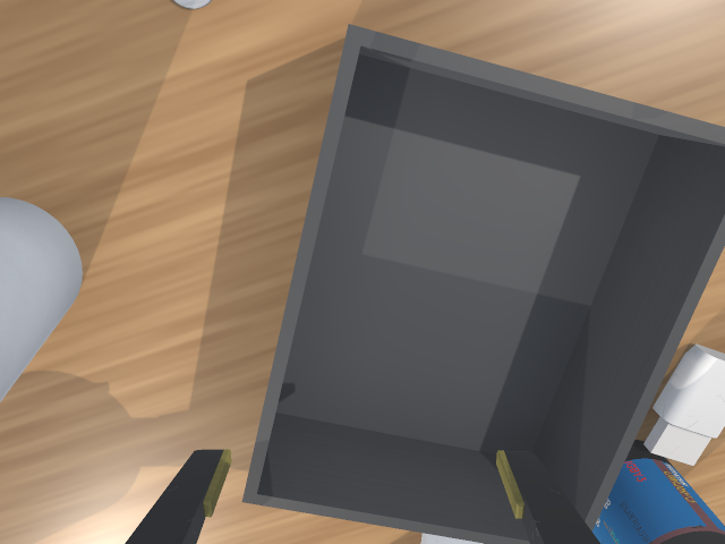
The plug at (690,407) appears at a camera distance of 254 mm.
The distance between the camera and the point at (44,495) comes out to 273 mm.
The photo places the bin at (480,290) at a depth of 245 mm.
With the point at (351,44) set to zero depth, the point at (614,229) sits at 78 mm.
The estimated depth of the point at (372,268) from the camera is 239 mm.
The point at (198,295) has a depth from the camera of 243 mm.
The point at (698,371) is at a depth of 250 mm.
